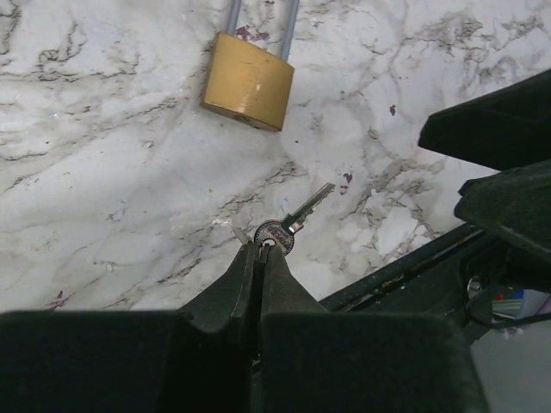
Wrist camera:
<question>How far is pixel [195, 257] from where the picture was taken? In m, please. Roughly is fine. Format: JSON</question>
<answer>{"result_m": 0.22}</answer>
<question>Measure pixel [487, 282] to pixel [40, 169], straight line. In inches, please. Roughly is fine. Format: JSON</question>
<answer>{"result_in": 18}</answer>
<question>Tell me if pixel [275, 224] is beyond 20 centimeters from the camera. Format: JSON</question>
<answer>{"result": false}</answer>
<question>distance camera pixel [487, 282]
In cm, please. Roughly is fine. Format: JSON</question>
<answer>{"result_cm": 41}</answer>
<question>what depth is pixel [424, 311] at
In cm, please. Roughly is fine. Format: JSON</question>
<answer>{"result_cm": 36}</answer>
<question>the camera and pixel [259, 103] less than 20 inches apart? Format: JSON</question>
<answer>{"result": true}</answer>
